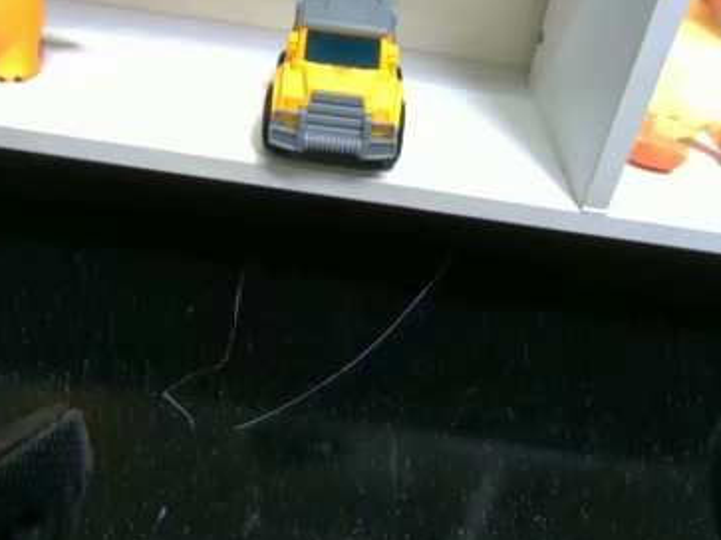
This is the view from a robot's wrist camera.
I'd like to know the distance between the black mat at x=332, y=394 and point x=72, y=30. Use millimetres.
It comes to 279 millimetres.
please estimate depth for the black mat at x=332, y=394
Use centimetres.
Looks like 31.1 centimetres.
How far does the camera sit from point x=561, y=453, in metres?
0.300 metres or so.
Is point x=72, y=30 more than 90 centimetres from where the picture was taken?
No.
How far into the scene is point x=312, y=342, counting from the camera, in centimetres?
About 33.8 centimetres from the camera.
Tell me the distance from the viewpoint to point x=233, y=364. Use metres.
0.317 metres from the camera.
